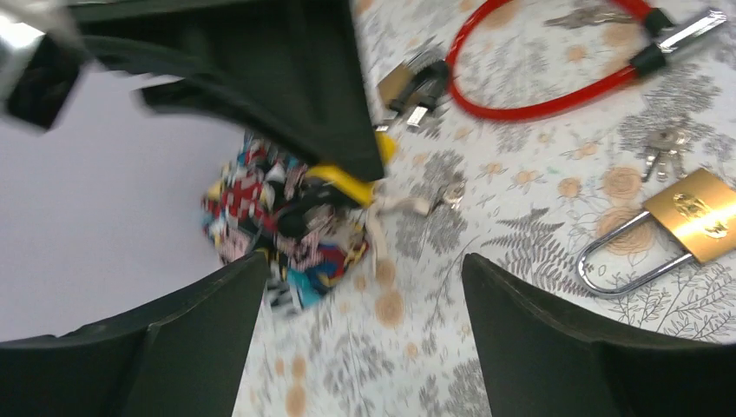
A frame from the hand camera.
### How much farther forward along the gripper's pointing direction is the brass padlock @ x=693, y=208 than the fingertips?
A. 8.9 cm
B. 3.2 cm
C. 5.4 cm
A

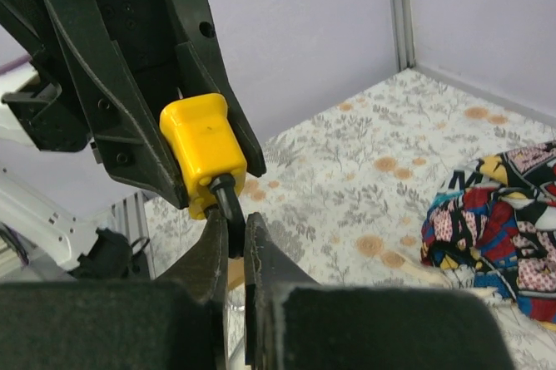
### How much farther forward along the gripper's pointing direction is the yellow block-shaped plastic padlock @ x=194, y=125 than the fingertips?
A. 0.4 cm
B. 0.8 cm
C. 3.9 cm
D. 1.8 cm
D

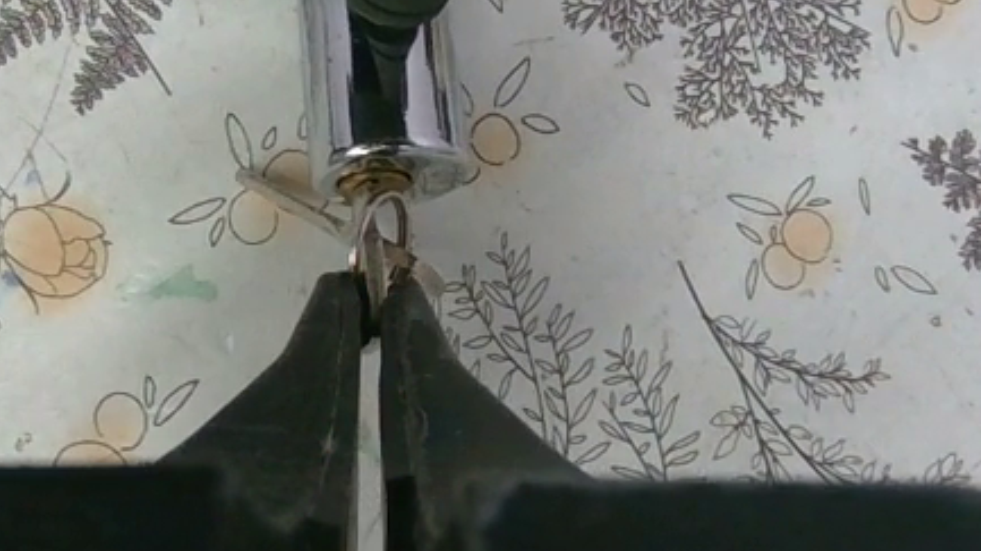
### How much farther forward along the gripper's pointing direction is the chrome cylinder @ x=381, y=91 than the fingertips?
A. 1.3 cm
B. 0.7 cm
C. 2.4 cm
C

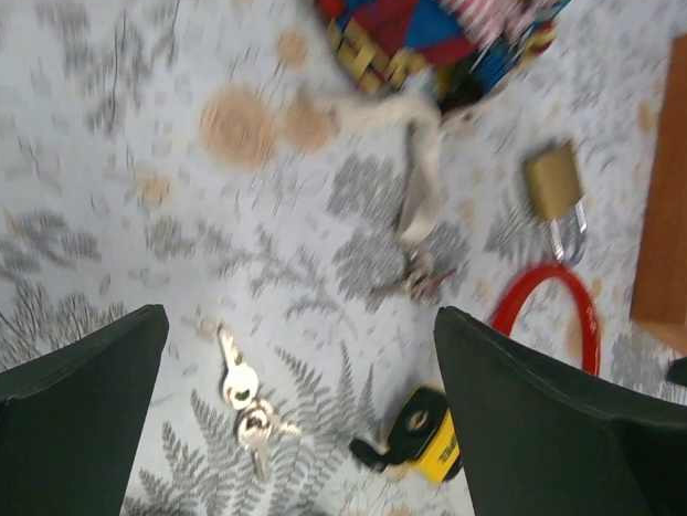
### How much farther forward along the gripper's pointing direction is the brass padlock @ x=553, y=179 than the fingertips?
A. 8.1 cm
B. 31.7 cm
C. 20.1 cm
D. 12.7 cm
C

